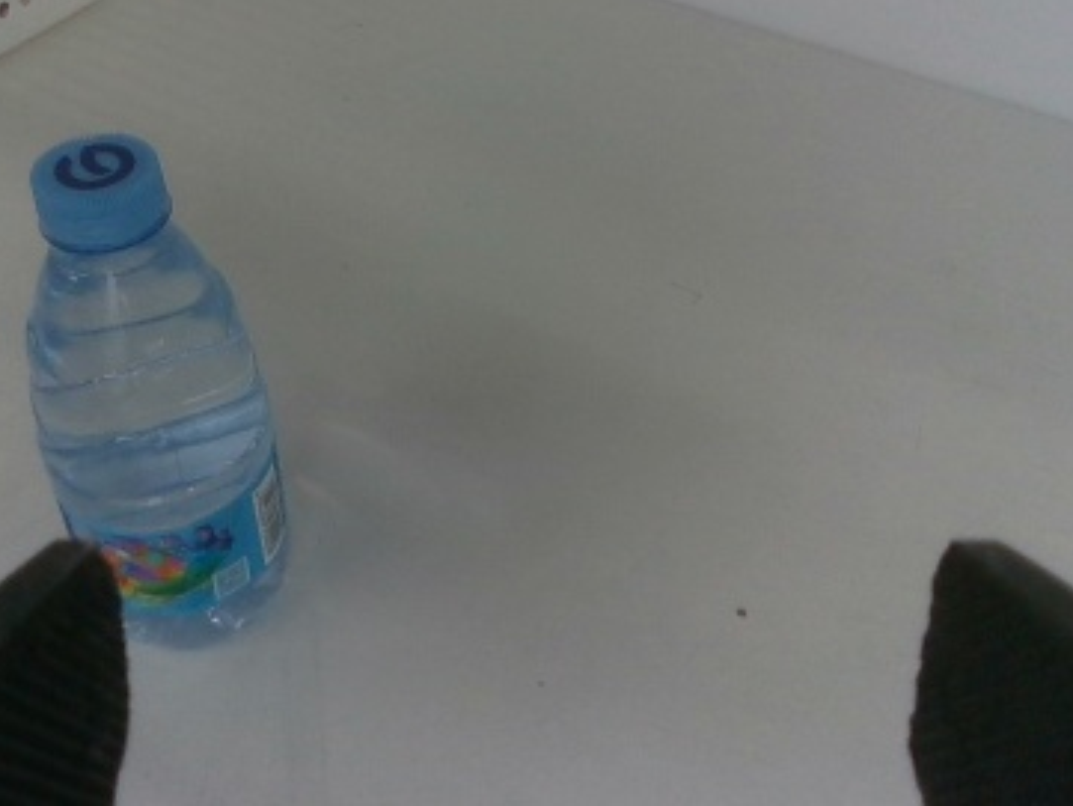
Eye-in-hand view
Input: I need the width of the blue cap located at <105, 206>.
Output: 3.0 cm
